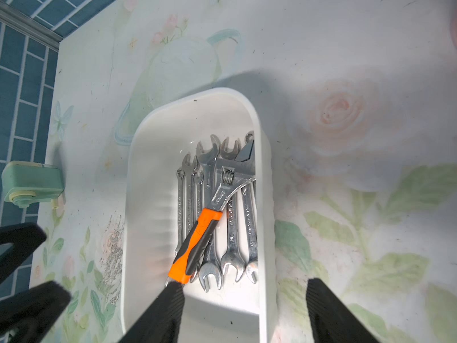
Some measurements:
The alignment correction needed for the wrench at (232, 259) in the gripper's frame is 0.01 m left and 0.09 m down.
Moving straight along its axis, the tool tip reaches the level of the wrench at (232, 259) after 0.09 m.
